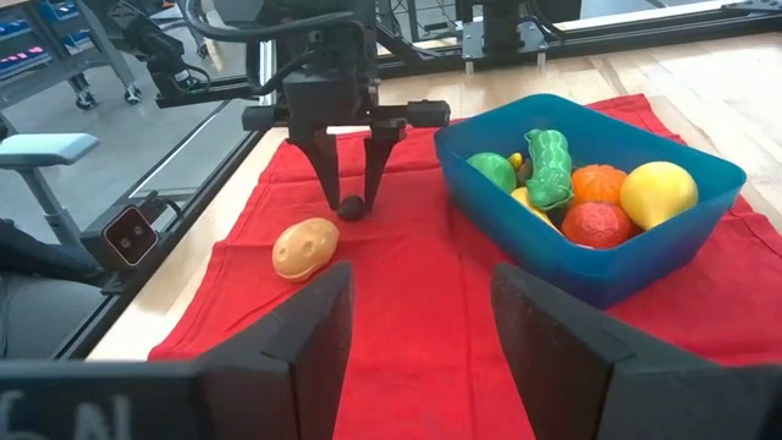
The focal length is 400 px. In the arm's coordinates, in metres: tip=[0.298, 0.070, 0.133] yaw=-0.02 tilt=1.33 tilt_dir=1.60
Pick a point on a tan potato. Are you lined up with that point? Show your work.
Tan potato: pixel (306, 245)
Where the gripper would land if lowered vertically: below the image
Gap right in the image ≈ -0.098 m
Gap up in the image ≈ 0.168 m
Image right, in the arm's axes = (cos(yaw), sin(yaw)) = (cos(-0.02), sin(-0.02)) = (1.000, -0.020)
Image up, in the arm's axes = (-sin(yaw), cos(yaw)) = (0.020, 1.000)
Move = gap right · image right + gap up · image up = -0.098 · (1.000, -0.020) + 0.168 · (0.020, 1.000) = (-0.095, 0.170) m
Target = tip + move = (0.298, 0.070) + (-0.095, 0.170) = (0.203, 0.240) m
Length of the move = √((-0.095)² + 0.170²) = 0.195 m
Lined up (within 0.02 m)? 0.195 ≥ 0.02, so no
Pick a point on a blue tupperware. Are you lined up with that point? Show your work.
Blue tupperware: pixel (601, 275)
Where the gripper would land if lowered vertically: below the image
Gap right in the image ≈ 0.095 m
Gap up in the image ≈ 0.088 m
Image right, in the arm's axes = (cos(yaw), sin(yaw)) = (cos(-0.02), sin(-0.02)) = (1.000, -0.020)
Image up, in the arm's axes = (-sin(yaw), cos(yaw)) = (0.020, 1.000)
Move = gap right · image right + gap up · image up = 0.095 · (1.000, -0.020) + 0.088 · (0.020, 1.000) = (0.097, 0.086) m
Target = tip + move = (0.298, 0.070) + (0.097, 0.086) = (0.395, 0.156) m
Length of the move = √(0.097² + 0.086²) = 0.130 m
Lined up (within 0.02 m)? 0.130 ≥ 0.02, so no
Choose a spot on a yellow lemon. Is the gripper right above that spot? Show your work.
Yellow lemon: pixel (657, 194)
Where the gripper would land if lowered vertically: below the image
Gap right in the image ≈ 0.149 m
Gap up in the image ≈ 0.138 m
Image right, in the arm's axes = (cos(yaw), sin(yaw)) = (cos(-0.02), sin(-0.02)) = (1.000, -0.020)
Image up, in the arm's axes = (-sin(yaw), cos(yaw)) = (0.020, 1.000)
Move = gap right · image right + gap up · image up = 0.149 · (1.000, -0.020) + 0.138 · (0.020, 1.000) = (0.152, 0.135) m
Target = tip + move = (0.298, 0.070) + (0.152, 0.135) = (0.450, 0.205) m
Length of the move = √(0.152² + 0.135²) = 0.203 m
Lined up (within 0.02 m)? 0.203 ≥ 0.02, so no
